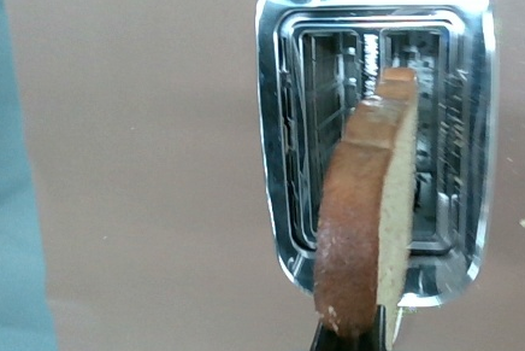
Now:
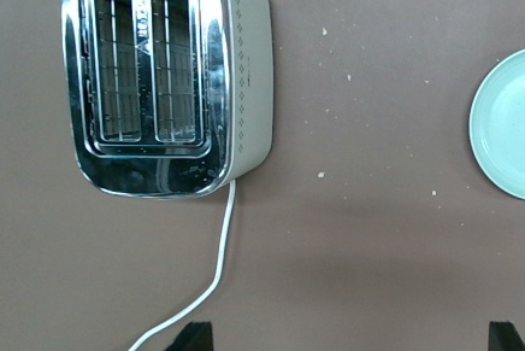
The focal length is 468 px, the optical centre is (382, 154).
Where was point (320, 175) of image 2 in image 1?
[523, 223]
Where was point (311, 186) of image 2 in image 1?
[510, 235]
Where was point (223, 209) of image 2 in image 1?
hidden
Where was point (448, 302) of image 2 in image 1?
out of view
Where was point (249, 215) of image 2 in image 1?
hidden
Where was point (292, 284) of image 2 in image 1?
[477, 342]
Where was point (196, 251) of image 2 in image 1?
hidden
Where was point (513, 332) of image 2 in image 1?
on the gripper
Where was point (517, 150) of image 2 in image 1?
out of view
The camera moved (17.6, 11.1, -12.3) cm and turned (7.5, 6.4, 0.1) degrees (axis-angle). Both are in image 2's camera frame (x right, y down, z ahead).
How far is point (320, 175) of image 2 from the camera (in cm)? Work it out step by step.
Match in image 1: (523, 223)
Lens distortion: small
Without the rotation = (523, 223) rotated by (-7.5, -6.4, -0.1) degrees = (471, 284)
Shift in x = 471 - 320 = 151 px
Pixels from centre = 471 - 382 = 89 px
Depth = (focal length * move right - pixels from centre * move ahead) / shift = (468 * 17.6 - 89 * (-12.3)) / 151 = (8236.8 - (-1094.7)) / 151 = 9331.5 / 151 = 61.8 cm
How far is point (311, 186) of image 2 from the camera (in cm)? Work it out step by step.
Match in image 1: (510, 235)
Lens distortion: small
Without the rotation = (510, 235) rotated by (-7.5, -6.4, -0.1) degrees = (458, 297)
Shift in x = 458 - 311 = 147 px
Pixels from centre = 458 - 382 = 76 px
Depth = (focal length * move right - pixels from centre * move ahead) / shift = (468 * 17.6 - 76 * (-12.3)) / 147 = (8236.8 - (-934.8)) / 147 = 9171.6 / 147 = 62.4 cm
